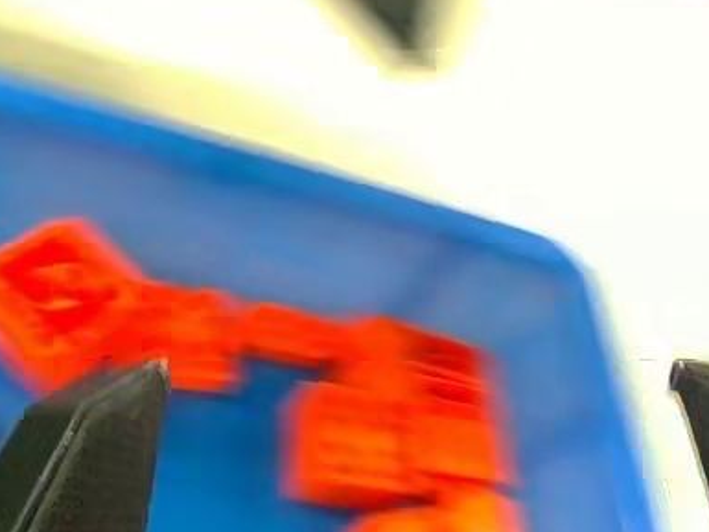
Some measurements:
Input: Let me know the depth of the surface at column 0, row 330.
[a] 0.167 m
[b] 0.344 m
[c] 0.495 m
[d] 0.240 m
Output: a
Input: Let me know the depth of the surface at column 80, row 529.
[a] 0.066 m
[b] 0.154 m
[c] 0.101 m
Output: a
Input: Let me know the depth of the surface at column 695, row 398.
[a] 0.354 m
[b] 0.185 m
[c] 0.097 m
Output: c
